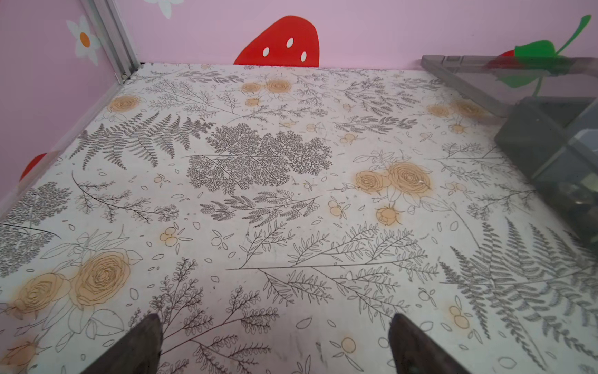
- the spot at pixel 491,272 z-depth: 189 mm
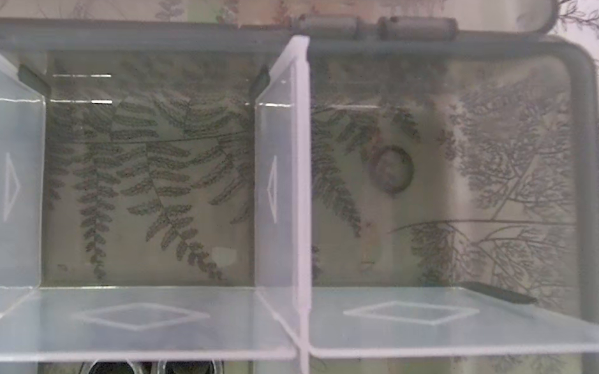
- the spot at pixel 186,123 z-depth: 142 mm
